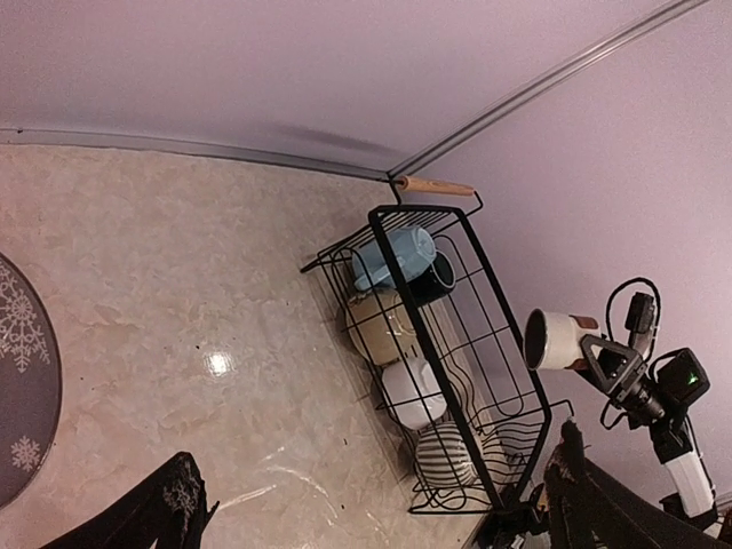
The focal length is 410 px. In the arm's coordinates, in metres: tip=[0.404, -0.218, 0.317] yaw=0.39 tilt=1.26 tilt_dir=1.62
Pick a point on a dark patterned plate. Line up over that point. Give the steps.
Dark patterned plate: pixel (29, 348)
Going straight down, the gripper lands at: (108, 490)
Error right in the image ≈ -0.100 m
Error up in the image ≈ 0.081 m
Image right, in the arm's axes = (cos(yaw), sin(yaw)) = (cos(0.39), sin(0.39)) = (0.925, 0.380)
Image up, in the arm's axes = (-sin(yaw), cos(yaw)) = (-0.380, 0.925)
Move = error right × image right + error up × image up = -0.100 × (0.925, 0.380) + 0.081 × (-0.380, 0.925) = (-0.123, 0.037) m
Target = tip + move = (0.404, -0.218) + (-0.123, 0.037) = (0.281, -0.181) m
Distance to move = √((-0.123)² + 0.037²) = 0.128 m
Already lined up (within 0.02 m)? 0.128 ≥ 0.02, so no
